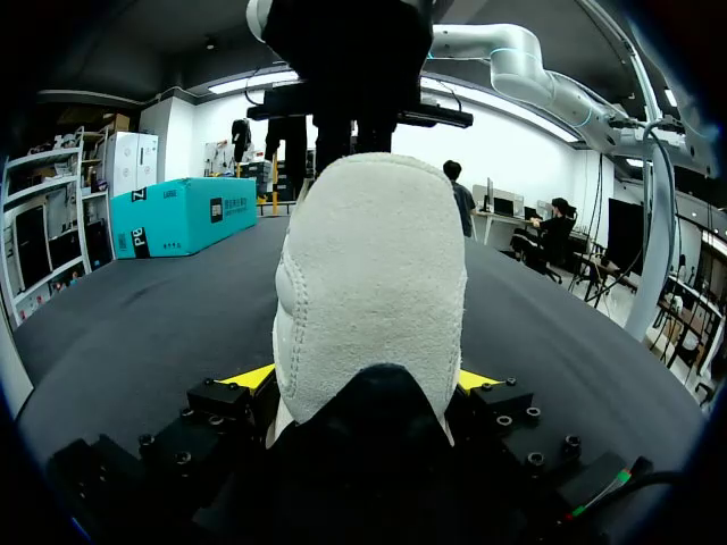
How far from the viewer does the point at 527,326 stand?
0.654ft

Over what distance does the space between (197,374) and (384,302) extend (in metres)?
0.146

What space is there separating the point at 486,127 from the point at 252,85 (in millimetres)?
3456

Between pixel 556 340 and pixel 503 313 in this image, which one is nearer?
pixel 556 340

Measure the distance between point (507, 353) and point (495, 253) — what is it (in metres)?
0.387

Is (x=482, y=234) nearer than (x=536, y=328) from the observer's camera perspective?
No

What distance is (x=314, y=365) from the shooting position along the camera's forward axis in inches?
2.67

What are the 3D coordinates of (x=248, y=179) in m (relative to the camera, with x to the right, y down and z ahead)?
(-0.349, -0.303, 0.638)

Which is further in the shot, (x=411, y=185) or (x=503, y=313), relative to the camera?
(x=503, y=313)

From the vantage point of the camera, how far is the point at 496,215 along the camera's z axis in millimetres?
2764

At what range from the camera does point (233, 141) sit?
2.072 metres

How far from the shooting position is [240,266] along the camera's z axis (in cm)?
33.8

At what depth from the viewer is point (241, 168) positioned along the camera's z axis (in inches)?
94.73

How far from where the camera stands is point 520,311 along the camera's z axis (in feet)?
0.752

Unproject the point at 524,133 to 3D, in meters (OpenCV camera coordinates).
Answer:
(2.639, -2.348, 2.684)

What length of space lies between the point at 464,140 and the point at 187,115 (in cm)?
425.7

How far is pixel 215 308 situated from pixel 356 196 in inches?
8.44

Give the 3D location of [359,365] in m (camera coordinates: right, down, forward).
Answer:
(-0.001, 0.025, 0.067)

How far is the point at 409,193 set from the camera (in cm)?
7.0

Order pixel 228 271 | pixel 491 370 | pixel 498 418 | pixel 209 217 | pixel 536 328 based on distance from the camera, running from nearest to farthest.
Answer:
1. pixel 498 418
2. pixel 491 370
3. pixel 536 328
4. pixel 228 271
5. pixel 209 217

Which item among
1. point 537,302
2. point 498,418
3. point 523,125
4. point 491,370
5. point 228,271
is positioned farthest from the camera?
point 523,125

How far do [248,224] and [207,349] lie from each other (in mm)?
613

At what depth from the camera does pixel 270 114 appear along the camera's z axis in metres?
0.112
